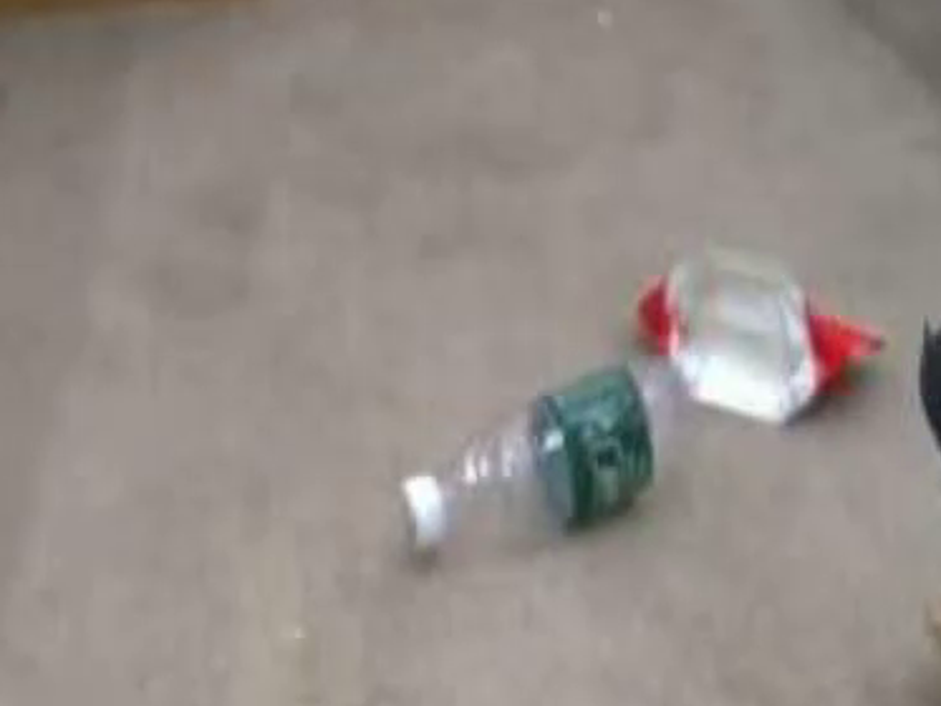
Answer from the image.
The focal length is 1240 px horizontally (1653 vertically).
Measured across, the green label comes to sixty-eight millimetres.
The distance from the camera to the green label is seven hundred twenty-one millimetres.
